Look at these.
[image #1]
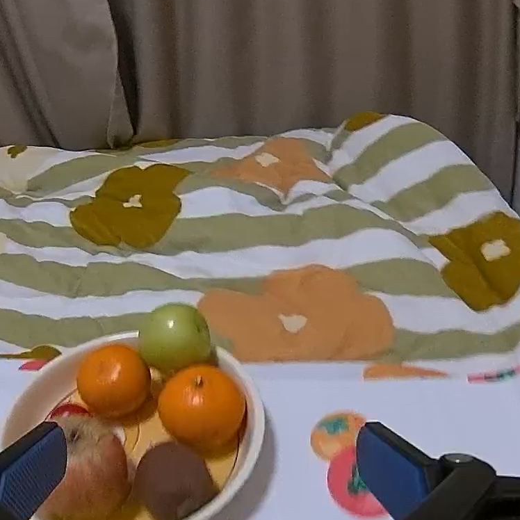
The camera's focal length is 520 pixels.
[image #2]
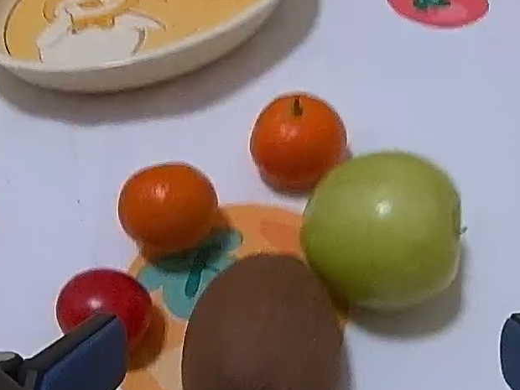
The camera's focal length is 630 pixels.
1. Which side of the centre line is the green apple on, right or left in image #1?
Left
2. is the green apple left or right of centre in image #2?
Right
